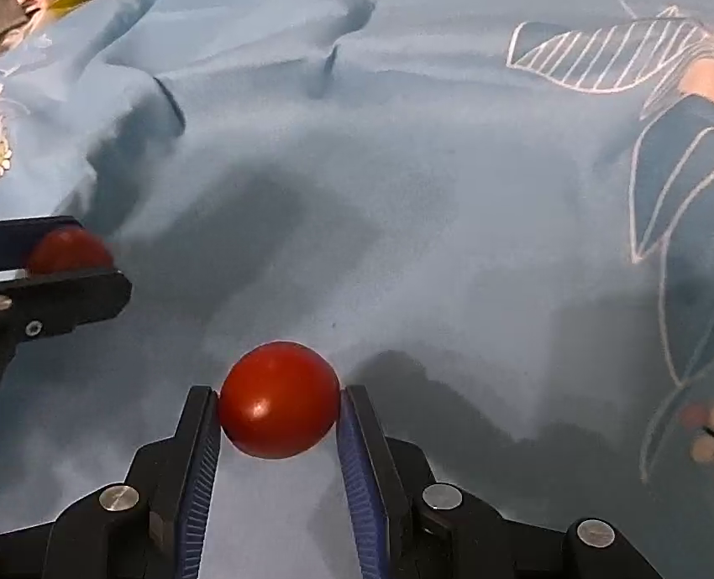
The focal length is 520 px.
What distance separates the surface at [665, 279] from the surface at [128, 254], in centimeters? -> That's roughly 22.5 centimeters.
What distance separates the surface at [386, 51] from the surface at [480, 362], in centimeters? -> That's roughly 14.5 centimeters.
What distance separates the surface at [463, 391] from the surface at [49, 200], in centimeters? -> That's roughly 23.6 centimeters.
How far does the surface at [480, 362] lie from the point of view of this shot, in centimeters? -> 16.1 centimeters or so.
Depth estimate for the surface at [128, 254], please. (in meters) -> The depth is 0.226 meters.
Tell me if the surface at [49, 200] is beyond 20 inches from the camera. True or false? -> false
